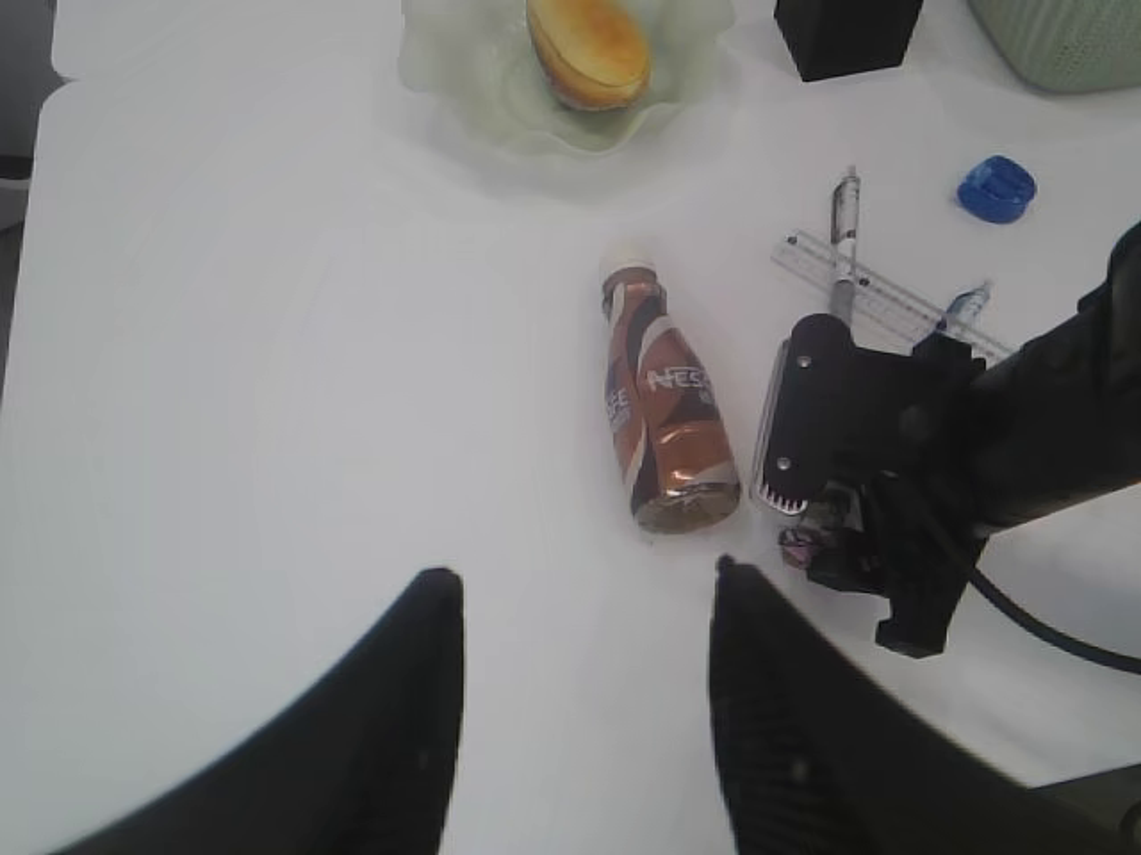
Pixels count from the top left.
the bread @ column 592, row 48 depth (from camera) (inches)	21.7
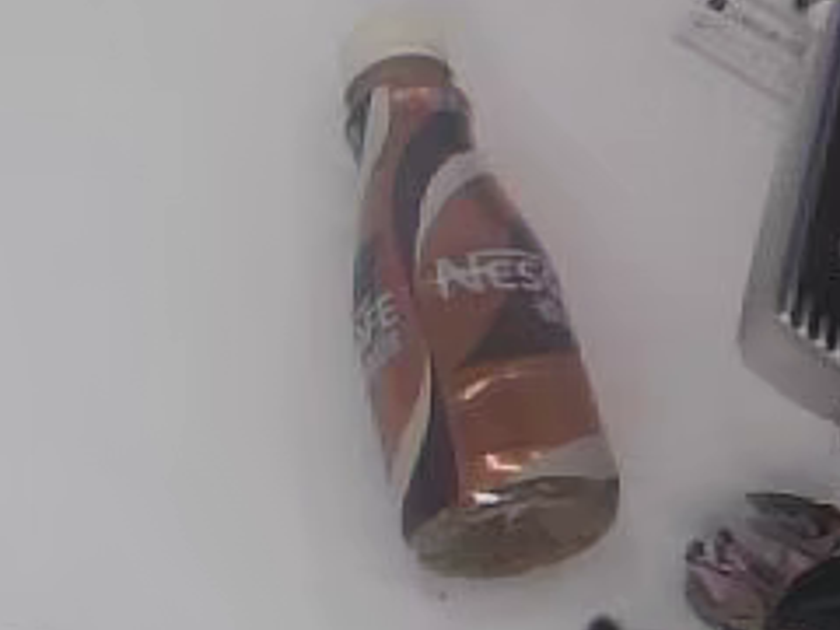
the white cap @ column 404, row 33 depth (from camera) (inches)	19.9
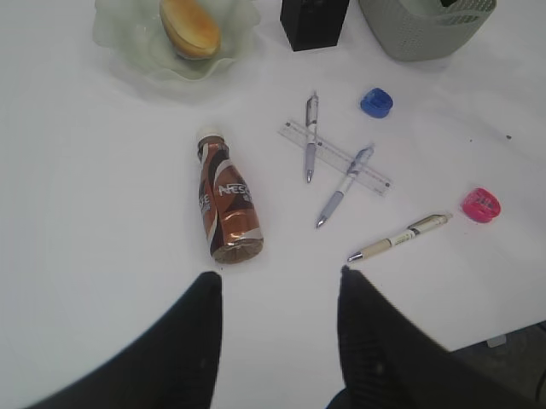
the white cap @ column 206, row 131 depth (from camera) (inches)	19.6
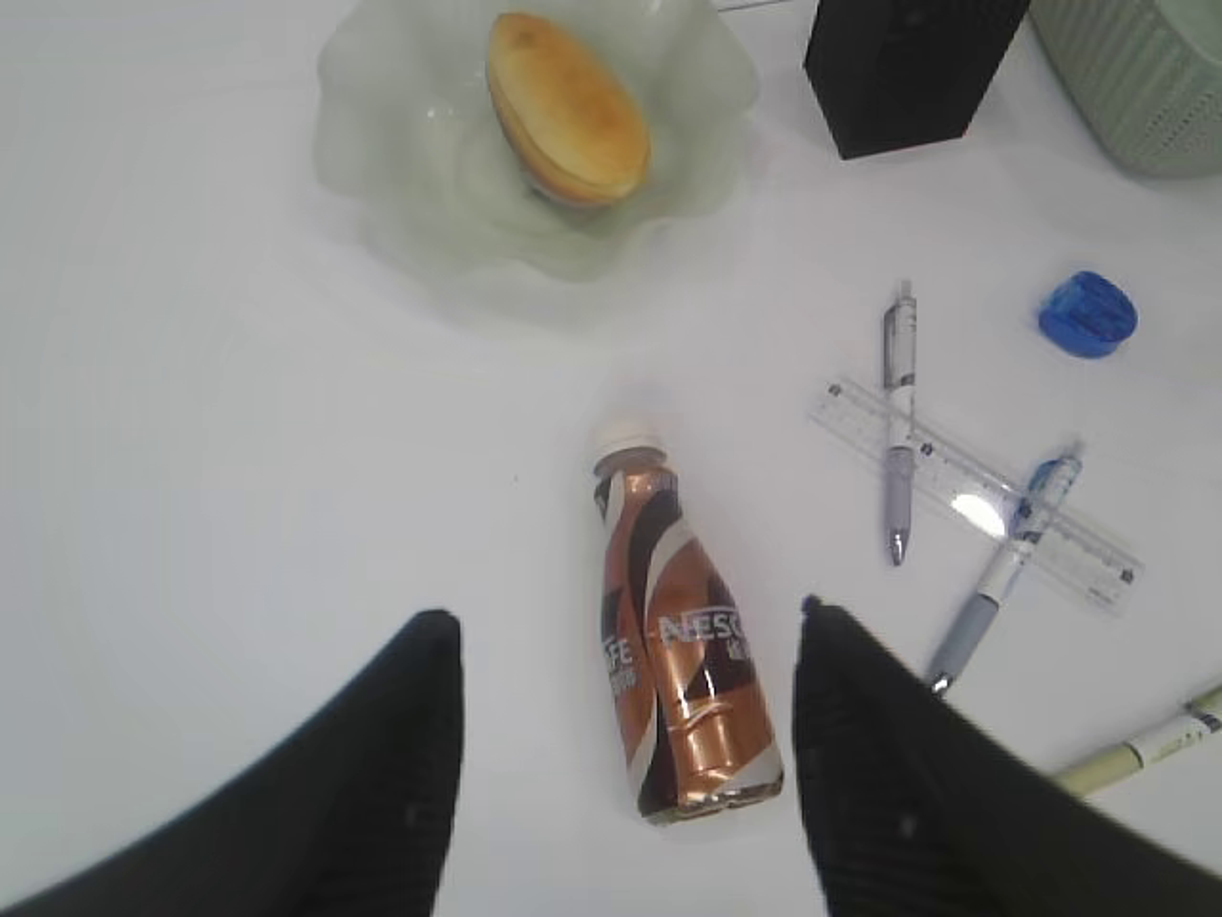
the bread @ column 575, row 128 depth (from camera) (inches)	17.6
